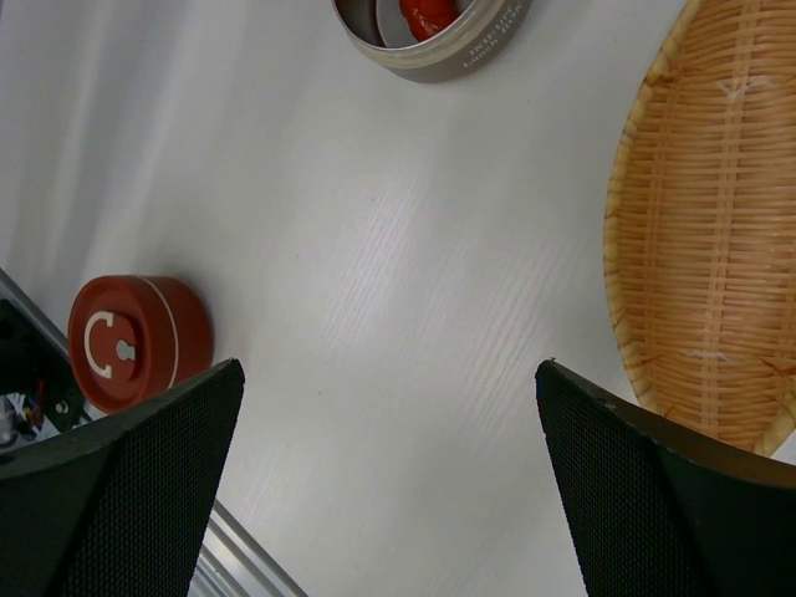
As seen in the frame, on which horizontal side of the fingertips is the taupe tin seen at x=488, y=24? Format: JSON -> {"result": "right"}
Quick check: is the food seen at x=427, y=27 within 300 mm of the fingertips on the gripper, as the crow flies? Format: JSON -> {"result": true}
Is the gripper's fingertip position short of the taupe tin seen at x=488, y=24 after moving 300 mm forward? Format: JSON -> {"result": false}
